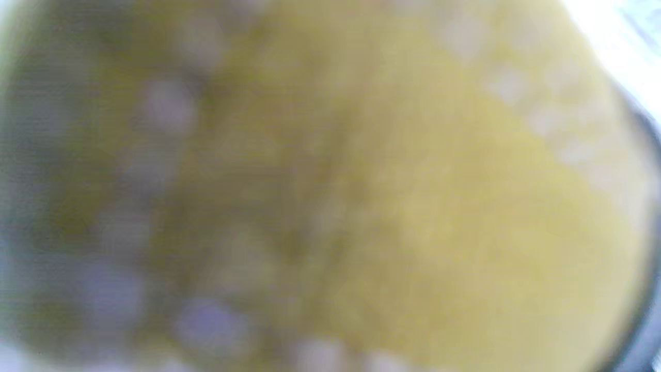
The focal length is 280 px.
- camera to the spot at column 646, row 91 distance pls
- 12.9 cm
